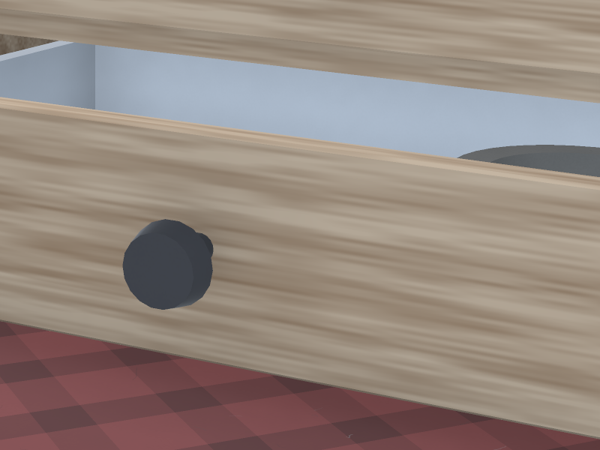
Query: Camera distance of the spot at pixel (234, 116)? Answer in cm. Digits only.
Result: 69.7
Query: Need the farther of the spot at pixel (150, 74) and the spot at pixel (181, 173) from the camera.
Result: spot at pixel (150, 74)
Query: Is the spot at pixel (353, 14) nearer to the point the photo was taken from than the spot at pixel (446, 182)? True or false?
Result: False
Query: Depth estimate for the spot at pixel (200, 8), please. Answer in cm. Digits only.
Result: 56.5
